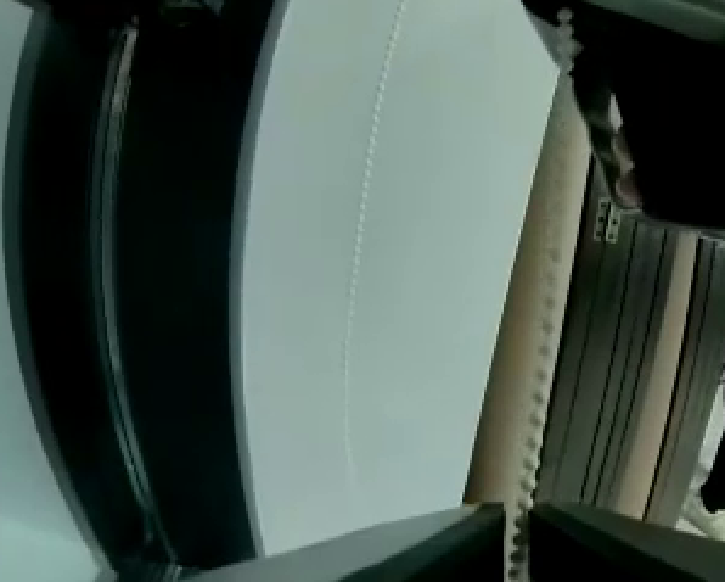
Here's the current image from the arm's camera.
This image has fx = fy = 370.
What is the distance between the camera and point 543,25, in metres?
approx. 0.096 metres

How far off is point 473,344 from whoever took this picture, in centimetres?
approx. 33.1 centimetres

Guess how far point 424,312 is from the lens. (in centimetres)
approx. 30.9 centimetres

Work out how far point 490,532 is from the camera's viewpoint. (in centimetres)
approx. 7.7 centimetres

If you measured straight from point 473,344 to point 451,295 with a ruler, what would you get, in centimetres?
approx. 5.6 centimetres

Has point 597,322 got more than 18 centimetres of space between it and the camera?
yes

